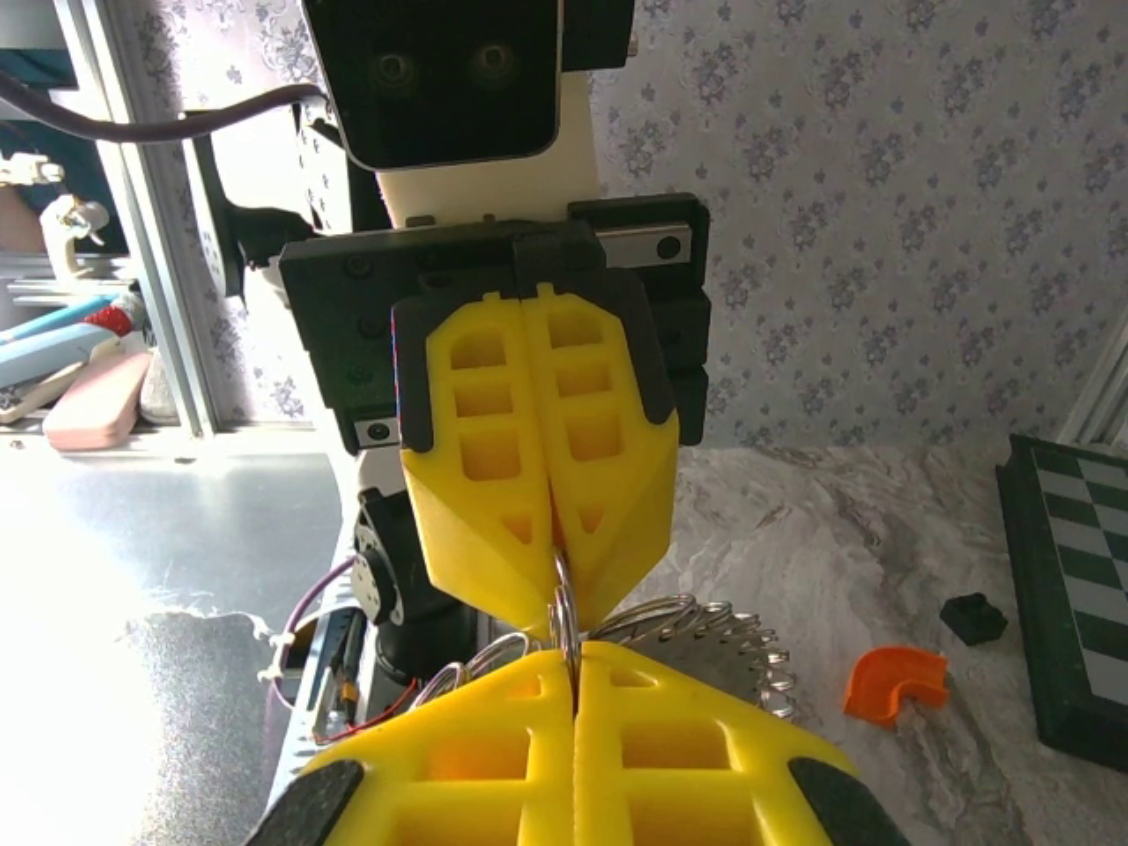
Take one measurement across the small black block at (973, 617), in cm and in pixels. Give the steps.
Physical size ≈ 3.5 cm
Opposite edges: (957, 634), (988, 603)
Size in the image = √((988 − 957)² + (634 − 603)²) = 44 px
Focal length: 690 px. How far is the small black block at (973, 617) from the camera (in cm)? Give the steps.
Depth = focal length × physical size / size in the image = 690 × 3.5 / 44 = 54.9 cm
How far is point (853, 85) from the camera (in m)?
0.609
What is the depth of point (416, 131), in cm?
13.0
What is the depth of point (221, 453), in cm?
68.7
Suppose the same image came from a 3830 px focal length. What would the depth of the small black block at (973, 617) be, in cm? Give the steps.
Depth = focal length × physical size / size in the image = 3830 × 3.5 / 44 = 304.7 cm
